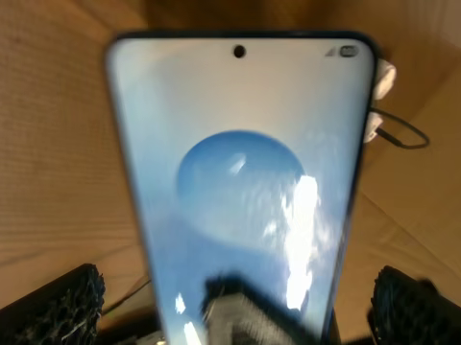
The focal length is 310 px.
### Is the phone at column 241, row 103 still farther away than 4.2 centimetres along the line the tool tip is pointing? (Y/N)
N

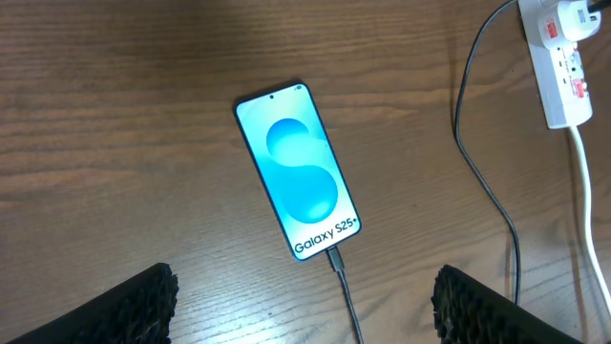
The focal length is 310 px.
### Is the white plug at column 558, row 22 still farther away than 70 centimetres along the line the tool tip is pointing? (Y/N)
N

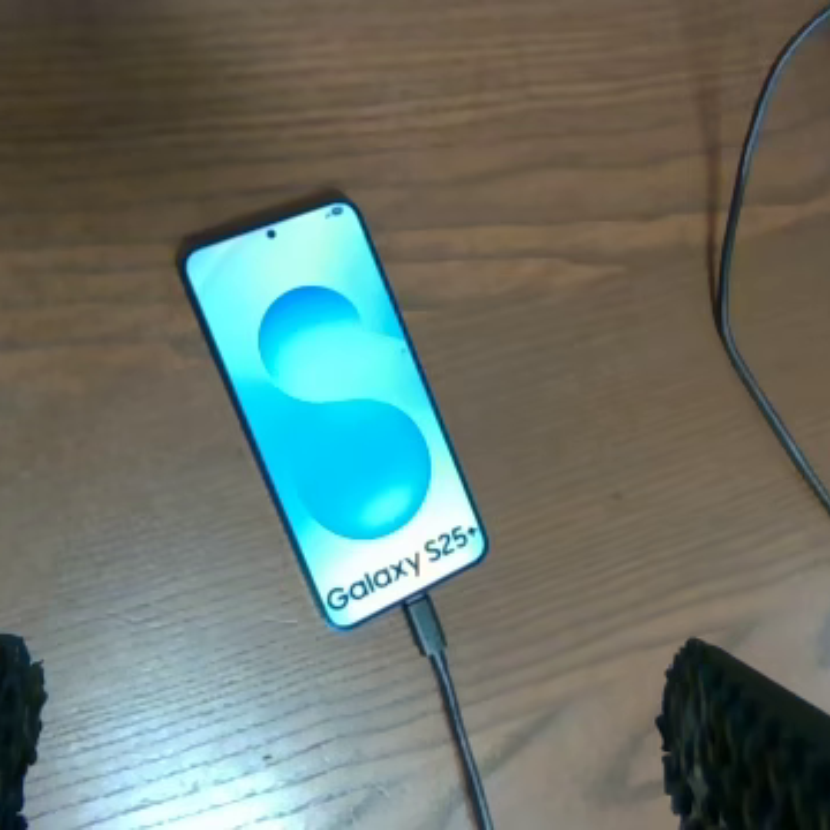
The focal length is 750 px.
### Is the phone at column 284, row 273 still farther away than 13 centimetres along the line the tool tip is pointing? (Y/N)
Y

